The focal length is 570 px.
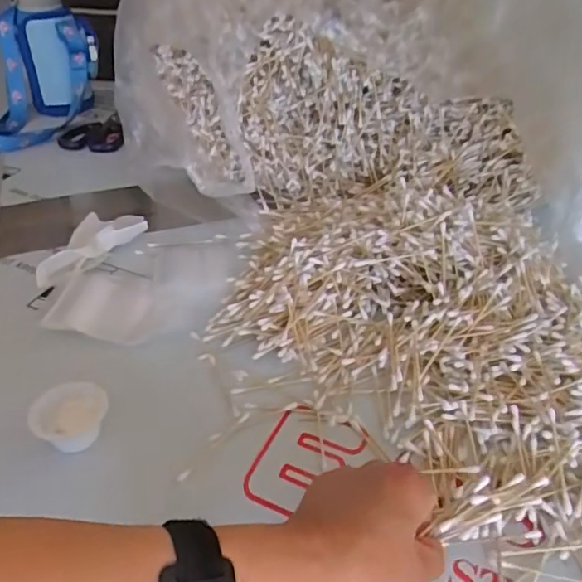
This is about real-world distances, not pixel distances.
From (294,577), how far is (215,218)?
1.527 feet

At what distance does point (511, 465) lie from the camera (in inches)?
16.04

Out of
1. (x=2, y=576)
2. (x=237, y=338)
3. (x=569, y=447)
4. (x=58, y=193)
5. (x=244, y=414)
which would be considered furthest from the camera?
(x=58, y=193)

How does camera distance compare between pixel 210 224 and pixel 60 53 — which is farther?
pixel 60 53

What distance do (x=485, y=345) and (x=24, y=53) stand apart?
0.805m

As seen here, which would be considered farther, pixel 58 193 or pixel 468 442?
pixel 58 193

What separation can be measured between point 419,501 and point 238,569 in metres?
0.114

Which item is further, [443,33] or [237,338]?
[443,33]

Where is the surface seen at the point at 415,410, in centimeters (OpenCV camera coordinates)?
(9.7, 9.3, 44.1)

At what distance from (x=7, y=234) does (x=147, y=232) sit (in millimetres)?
154

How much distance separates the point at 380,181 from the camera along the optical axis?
683mm

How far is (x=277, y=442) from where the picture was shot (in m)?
0.431

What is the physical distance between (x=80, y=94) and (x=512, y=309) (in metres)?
0.736

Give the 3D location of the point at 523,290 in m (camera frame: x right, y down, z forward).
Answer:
(0.212, 0.000, 0.521)

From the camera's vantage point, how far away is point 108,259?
599mm

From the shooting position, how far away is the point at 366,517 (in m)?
0.304

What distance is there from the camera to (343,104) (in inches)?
25.90

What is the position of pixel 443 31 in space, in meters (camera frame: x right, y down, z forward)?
(0.176, -0.300, 0.658)

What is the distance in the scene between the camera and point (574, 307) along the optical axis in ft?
1.680

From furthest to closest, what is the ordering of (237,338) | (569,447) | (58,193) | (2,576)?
(58,193) → (237,338) → (569,447) → (2,576)

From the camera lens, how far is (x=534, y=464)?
1.324 ft

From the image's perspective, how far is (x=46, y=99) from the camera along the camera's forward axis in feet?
2.961

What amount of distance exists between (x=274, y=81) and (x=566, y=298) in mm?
382
